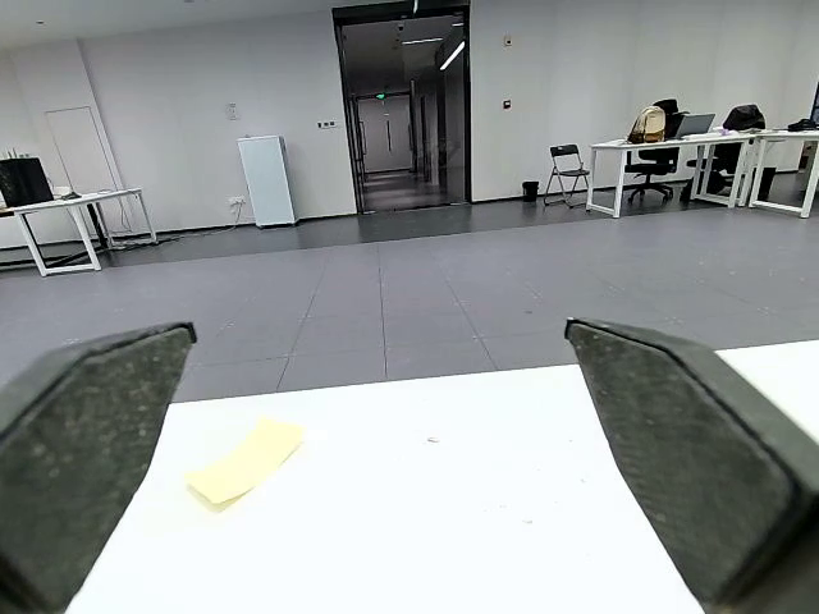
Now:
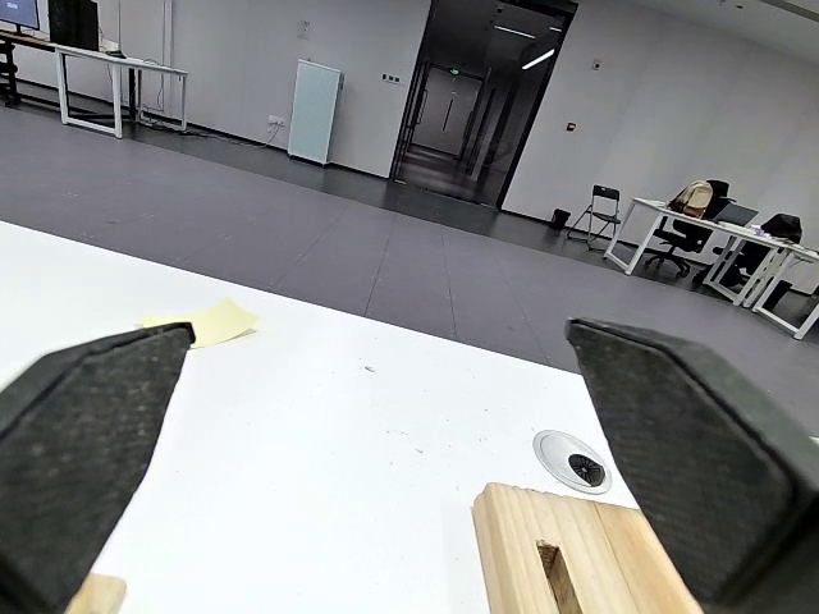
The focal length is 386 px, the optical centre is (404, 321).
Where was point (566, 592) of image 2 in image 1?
out of view
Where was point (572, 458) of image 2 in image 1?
hidden
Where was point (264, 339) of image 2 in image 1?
[314, 445]
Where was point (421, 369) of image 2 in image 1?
[477, 415]
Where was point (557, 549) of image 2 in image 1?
hidden
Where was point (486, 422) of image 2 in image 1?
[567, 451]
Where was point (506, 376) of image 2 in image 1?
[561, 389]
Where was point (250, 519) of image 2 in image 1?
out of view
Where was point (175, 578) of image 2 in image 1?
out of view
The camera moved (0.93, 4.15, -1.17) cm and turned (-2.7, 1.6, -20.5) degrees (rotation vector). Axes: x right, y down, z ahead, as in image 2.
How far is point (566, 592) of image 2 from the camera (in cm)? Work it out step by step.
Match in image 1: out of view, so can't triangulate
Estimated depth ≈ 19.7 cm
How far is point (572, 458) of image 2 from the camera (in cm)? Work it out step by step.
Match in image 1: hidden, so can't triangulate
Estimated depth ≈ 32.5 cm
